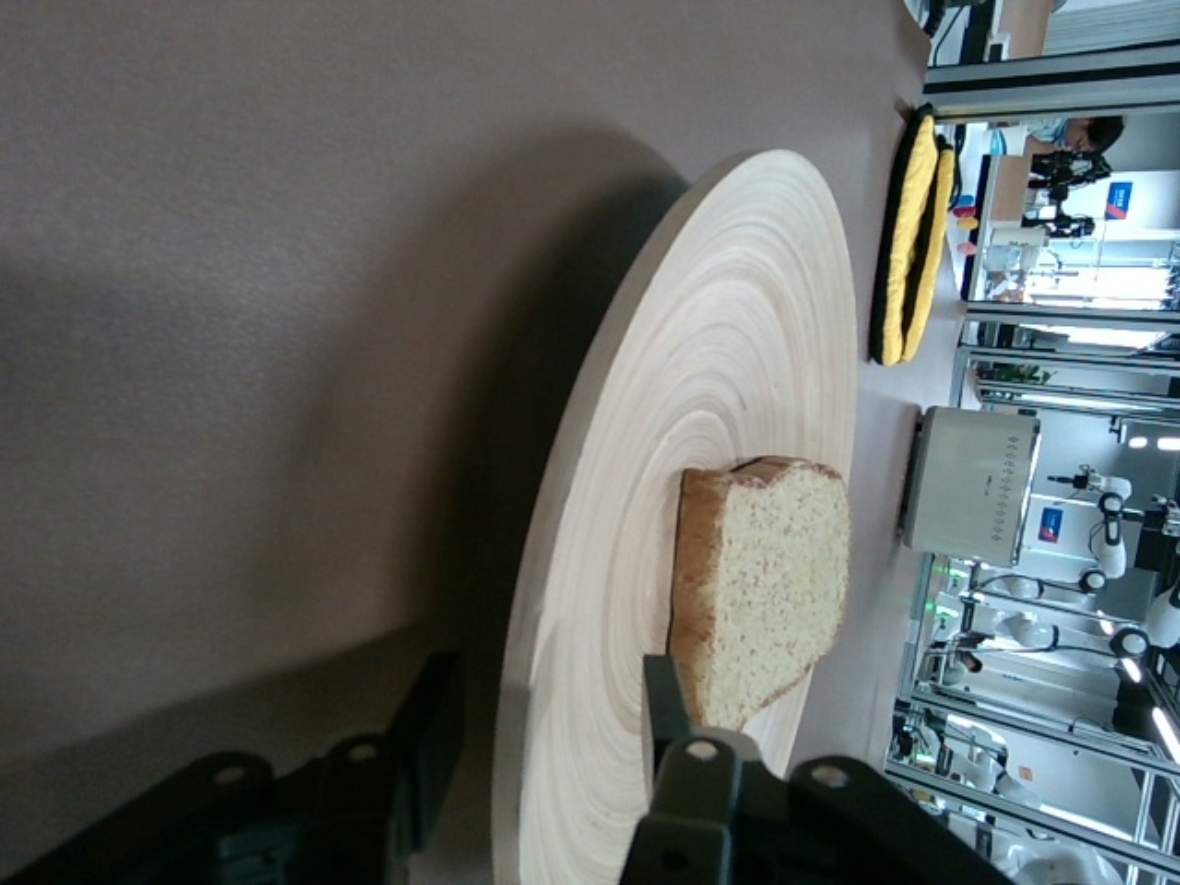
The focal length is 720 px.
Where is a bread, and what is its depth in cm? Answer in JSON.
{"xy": [760, 590], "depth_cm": 30.7}
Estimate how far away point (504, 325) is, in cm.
18.7
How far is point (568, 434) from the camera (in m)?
0.14
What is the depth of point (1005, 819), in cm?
169.3
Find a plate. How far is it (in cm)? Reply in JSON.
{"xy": [719, 408], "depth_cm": 29.1}
